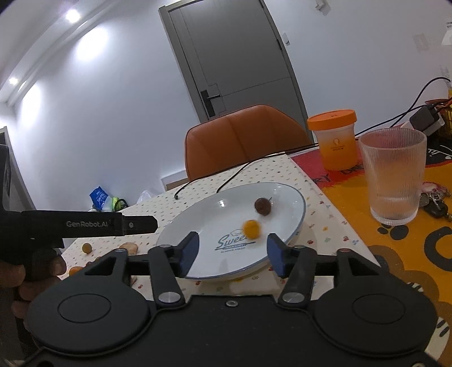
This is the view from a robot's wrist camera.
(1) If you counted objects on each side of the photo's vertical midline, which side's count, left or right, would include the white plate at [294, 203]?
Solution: Right.
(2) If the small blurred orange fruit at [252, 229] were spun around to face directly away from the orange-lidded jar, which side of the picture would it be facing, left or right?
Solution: Left.
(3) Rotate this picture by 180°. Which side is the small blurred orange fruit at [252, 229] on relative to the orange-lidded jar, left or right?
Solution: Right.
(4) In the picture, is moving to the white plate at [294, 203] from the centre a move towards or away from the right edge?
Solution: Towards.
